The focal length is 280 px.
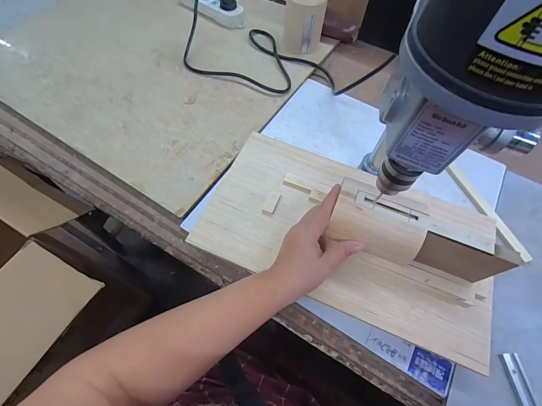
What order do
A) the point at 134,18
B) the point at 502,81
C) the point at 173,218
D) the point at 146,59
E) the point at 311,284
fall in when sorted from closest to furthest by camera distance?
the point at 502,81, the point at 311,284, the point at 173,218, the point at 146,59, the point at 134,18

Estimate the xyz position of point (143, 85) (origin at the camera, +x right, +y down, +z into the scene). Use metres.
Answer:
(-0.242, -0.224, 0.537)

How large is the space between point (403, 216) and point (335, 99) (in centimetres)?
32.0

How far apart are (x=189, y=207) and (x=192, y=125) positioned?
0.160m

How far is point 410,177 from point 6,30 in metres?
0.854

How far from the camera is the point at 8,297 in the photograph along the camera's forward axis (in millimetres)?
411

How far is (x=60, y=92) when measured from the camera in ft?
1.672

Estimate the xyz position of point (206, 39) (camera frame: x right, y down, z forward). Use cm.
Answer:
(-13.5, -34.3, 59.4)

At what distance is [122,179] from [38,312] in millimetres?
252

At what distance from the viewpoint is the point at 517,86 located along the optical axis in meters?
0.128

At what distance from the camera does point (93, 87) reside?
52.5 centimetres

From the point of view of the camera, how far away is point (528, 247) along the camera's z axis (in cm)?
42.0

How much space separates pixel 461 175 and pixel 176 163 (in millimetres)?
478

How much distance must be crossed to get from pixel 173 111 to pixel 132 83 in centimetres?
11.3

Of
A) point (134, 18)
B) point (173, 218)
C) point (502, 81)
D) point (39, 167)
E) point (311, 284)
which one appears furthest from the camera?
point (134, 18)

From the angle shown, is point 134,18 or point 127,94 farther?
point 134,18

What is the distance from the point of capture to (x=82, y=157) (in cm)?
46.5

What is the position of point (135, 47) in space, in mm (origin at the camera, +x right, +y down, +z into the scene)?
(-283, -324, 588)

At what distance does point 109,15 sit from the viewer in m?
0.631

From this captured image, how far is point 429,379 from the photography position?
1.107ft

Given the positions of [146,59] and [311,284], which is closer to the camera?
[311,284]

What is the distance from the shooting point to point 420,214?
0.312 metres
